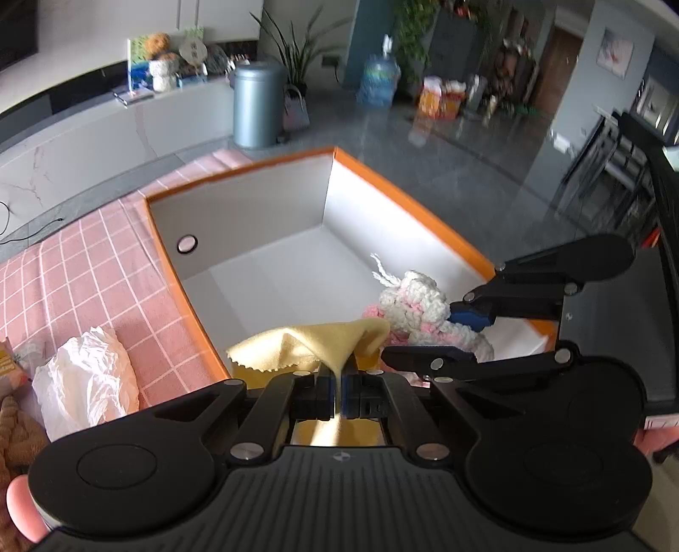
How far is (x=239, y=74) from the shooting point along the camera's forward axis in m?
1.12

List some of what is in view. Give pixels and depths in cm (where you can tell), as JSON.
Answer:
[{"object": "orange-rimmed white box", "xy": [407, 204], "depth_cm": 28.0}, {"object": "pink checked desk", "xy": [85, 263], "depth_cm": 29.9}, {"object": "yellow cloth", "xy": [309, 344]}]

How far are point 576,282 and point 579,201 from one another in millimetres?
2580

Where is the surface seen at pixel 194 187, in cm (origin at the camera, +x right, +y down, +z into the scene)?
(-13.2, -8.6, 25.5)

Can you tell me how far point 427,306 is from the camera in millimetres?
165

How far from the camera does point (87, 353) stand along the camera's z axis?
0.683 ft

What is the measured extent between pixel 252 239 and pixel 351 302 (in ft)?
0.43

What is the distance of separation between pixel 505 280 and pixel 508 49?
4694 millimetres

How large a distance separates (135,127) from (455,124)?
2.29 meters

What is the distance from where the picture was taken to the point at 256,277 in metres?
0.33

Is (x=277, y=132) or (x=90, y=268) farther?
(x=277, y=132)

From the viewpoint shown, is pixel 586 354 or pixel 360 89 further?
pixel 360 89

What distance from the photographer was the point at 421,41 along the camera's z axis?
186.8 centimetres

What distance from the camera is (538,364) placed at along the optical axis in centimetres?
9.7

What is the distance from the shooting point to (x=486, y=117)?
2.76 m

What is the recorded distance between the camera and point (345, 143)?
1.59 metres

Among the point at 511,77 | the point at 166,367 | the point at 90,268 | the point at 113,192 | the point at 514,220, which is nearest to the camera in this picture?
the point at 166,367

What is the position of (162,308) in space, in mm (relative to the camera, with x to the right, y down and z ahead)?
(-179, 25, 283)
